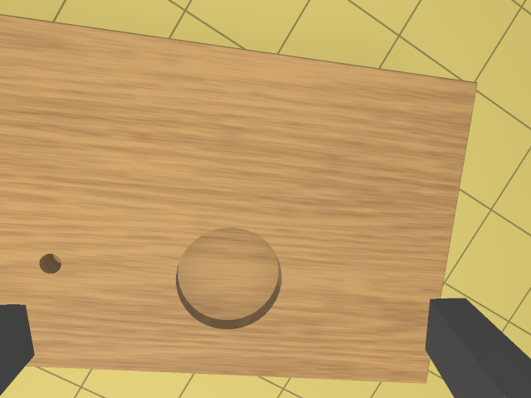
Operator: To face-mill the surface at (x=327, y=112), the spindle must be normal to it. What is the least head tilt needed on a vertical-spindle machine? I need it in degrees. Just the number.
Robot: 0
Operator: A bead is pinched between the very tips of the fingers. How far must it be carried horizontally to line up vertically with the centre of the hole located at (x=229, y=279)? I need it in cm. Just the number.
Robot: 0.2
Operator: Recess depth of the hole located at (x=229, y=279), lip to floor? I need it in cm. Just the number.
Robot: 0.7
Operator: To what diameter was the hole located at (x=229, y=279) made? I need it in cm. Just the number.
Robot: 3.5
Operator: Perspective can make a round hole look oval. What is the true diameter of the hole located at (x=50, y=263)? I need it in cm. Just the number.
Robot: 0.7
